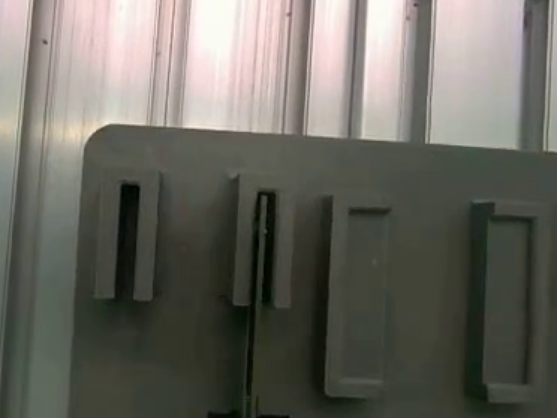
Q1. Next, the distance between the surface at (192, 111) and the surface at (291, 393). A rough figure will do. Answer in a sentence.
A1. A straight line from the surface at (192, 111) to the surface at (291, 393) would be 0.09 m long.

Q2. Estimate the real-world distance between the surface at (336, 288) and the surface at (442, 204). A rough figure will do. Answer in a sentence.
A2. The Euclidean distance from the surface at (336, 288) to the surface at (442, 204) measures 0.04 m.

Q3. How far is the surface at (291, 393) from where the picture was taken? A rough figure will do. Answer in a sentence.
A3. Seen from the camera, the surface at (291, 393) lies at a depth of 0.18 m.

